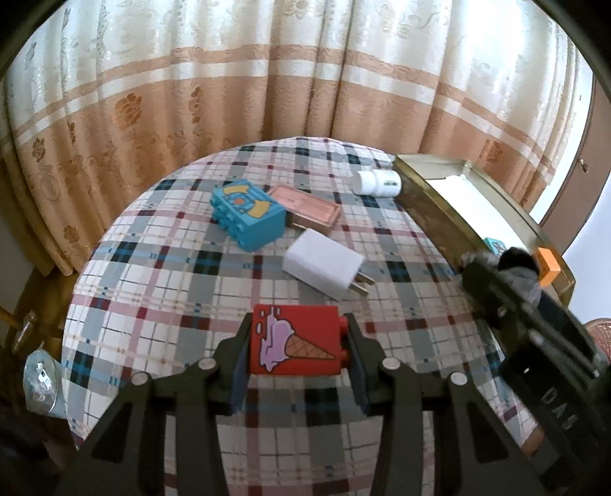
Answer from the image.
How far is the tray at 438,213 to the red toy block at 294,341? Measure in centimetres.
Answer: 21.2
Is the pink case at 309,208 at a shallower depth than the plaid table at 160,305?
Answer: no
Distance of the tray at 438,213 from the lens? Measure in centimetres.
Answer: 21.4
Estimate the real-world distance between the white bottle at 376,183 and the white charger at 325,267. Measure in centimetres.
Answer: 15.0
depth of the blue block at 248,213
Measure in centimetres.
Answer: 18.0
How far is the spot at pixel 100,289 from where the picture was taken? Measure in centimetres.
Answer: 13.6
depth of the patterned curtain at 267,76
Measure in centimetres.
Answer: 31.7
